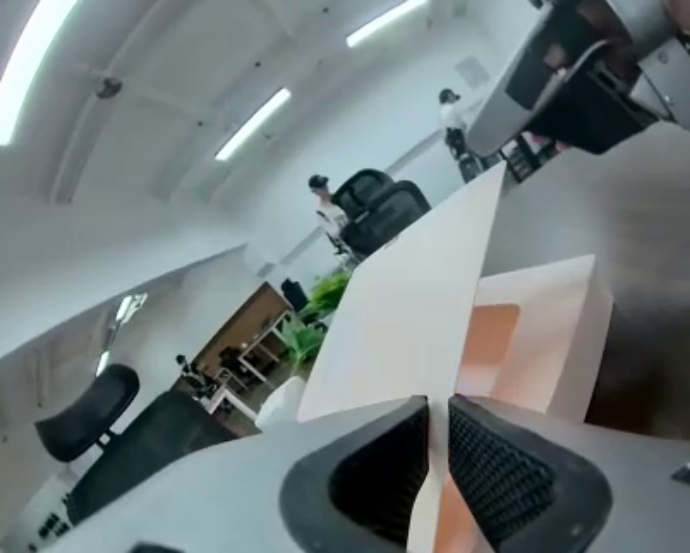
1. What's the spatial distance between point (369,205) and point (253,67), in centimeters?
About 306 centimeters apart.
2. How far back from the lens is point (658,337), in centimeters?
It's about 10 centimeters away.
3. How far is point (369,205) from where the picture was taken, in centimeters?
Roughly 110 centimeters.
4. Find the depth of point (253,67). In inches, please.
The depth is 108 inches.
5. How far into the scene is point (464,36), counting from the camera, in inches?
Estimated at 122 inches.
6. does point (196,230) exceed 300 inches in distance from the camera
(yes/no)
no
